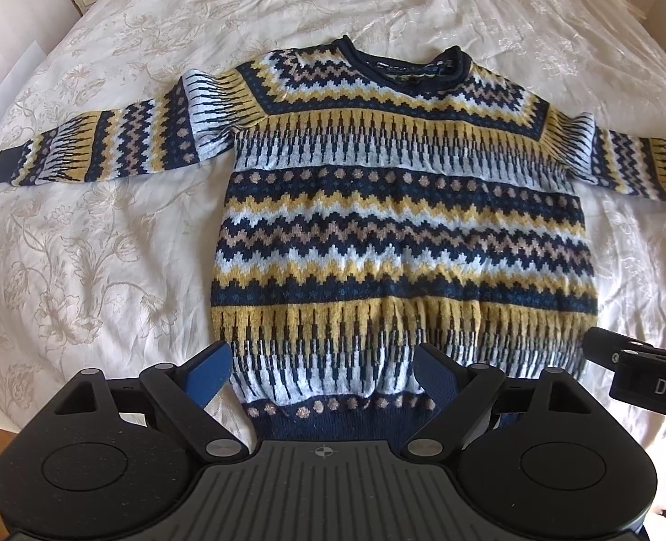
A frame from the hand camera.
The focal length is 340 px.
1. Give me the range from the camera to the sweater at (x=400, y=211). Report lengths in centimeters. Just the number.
30.8
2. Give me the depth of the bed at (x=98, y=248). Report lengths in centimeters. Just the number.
28.7
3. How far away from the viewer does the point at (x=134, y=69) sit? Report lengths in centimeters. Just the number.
37.8
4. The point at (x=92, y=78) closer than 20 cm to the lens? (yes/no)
No.
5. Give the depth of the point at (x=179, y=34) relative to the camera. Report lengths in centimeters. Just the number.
40.8
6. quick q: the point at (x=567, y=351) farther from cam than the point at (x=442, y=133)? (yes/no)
No.
